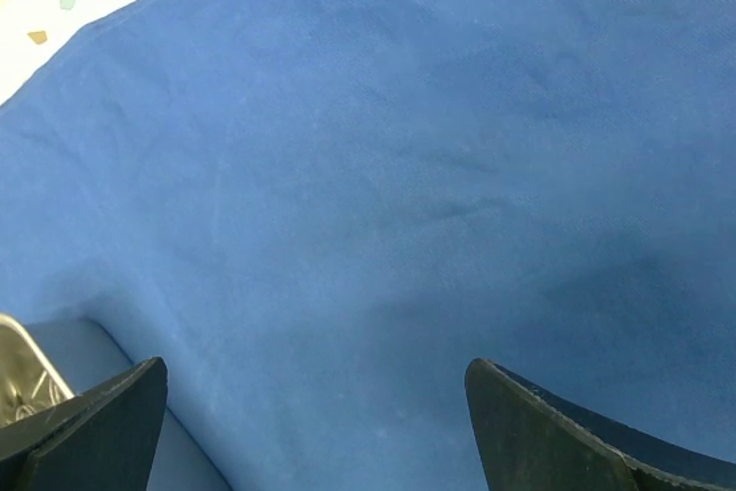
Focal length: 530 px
- How far is the tray at 5,382 laterally from where the fingertips are?
A. left: 16.0 centimeters
B. right: 16.0 centimeters
- A
- If the gripper moves 10 centimeters in the direction it points, is it still short of the tray at 5,382, or not?
A. Yes
B. No
- B
